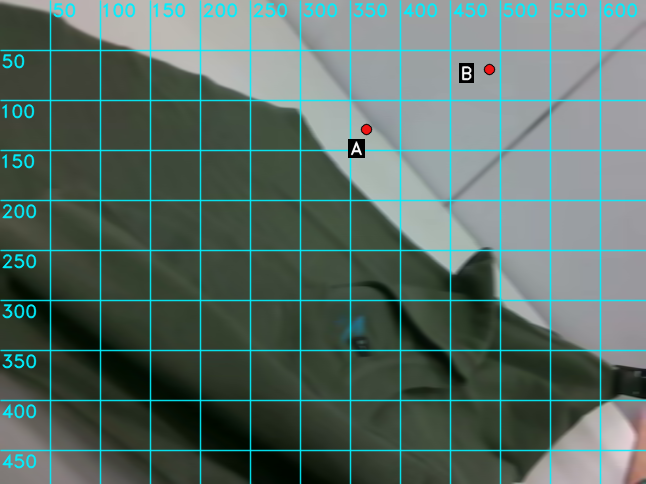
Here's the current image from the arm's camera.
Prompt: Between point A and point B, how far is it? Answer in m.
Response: 0.203

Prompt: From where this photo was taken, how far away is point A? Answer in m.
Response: 0.962

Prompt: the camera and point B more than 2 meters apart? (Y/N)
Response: N

